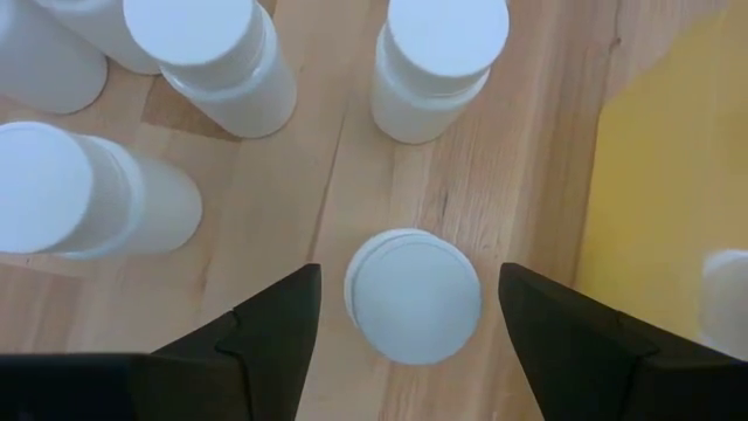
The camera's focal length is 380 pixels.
Seen through the back of a slide of this image, which side holds the shallow yellow translucent plastic basket @ [663, 261], right or left? -> left
If the shallow yellow translucent plastic basket @ [663, 261] were knocked straight sideways toward the farther of the photo's left and right edges, which edge would it head for, left or right? -> left
